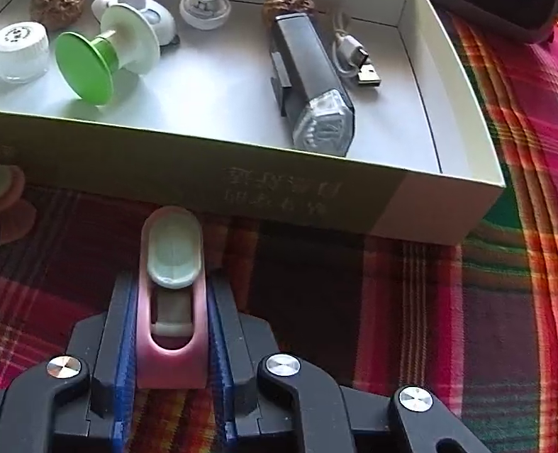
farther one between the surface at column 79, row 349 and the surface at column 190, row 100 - The surface at column 190, row 100
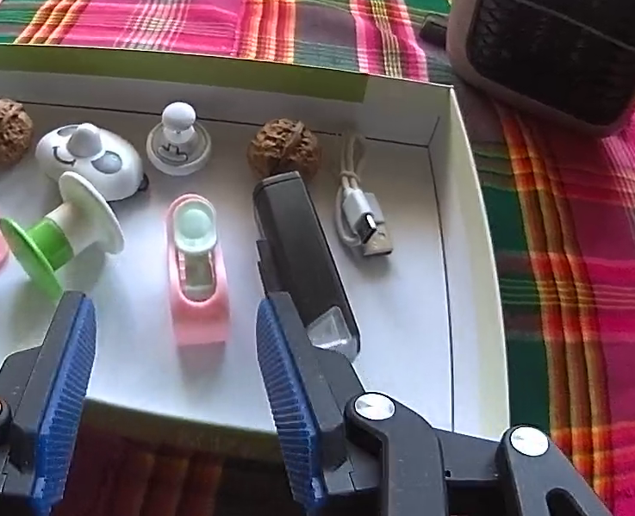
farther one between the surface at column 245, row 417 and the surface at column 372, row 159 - The surface at column 372, row 159
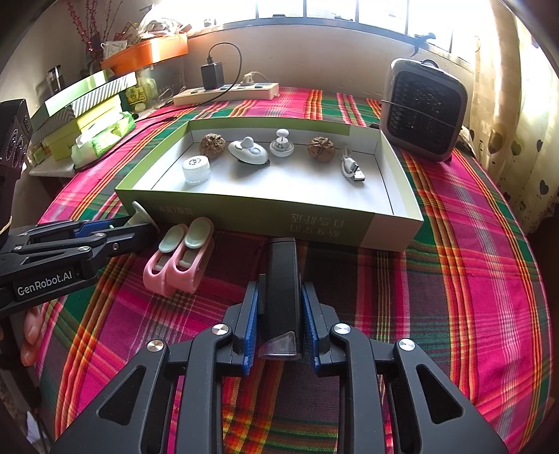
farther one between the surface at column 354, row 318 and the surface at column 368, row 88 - The surface at column 368, row 88
